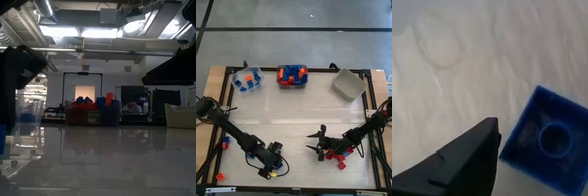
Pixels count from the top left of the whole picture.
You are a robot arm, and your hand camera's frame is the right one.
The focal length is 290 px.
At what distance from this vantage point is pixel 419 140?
136 millimetres

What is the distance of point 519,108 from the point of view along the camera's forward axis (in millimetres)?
135

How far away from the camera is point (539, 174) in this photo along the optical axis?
10.7cm

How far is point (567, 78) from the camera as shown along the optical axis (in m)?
0.137

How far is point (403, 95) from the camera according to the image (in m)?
0.142

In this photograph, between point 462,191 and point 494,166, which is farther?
point 494,166

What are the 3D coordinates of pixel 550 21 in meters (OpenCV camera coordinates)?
(0.032, -0.040, 0.145)

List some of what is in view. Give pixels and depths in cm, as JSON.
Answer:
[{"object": "small blue studded plastic brick", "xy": [556, 141], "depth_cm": 11.1}]

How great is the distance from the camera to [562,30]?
0.143 metres

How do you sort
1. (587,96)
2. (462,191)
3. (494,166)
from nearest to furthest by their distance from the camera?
(462,191) → (494,166) → (587,96)

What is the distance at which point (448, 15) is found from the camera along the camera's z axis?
0.150 metres

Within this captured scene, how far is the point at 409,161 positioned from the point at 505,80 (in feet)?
0.188

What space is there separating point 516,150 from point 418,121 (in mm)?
52

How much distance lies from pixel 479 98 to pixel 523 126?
3.4 cm

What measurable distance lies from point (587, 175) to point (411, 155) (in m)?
0.077

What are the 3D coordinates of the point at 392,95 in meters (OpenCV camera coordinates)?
(-0.046, -0.001, 0.142)

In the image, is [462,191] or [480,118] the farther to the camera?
[480,118]

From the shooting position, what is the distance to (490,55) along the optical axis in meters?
0.143
